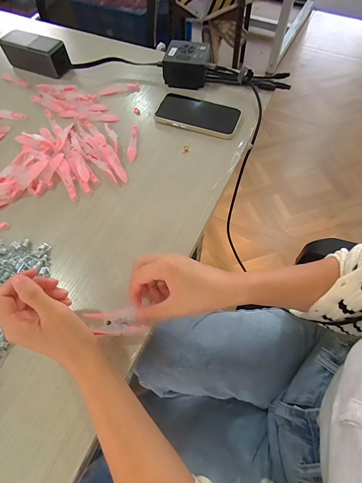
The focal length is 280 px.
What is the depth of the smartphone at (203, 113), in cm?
49.2
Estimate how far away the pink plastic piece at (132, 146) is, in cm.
46.2
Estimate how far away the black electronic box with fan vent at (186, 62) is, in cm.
53.1
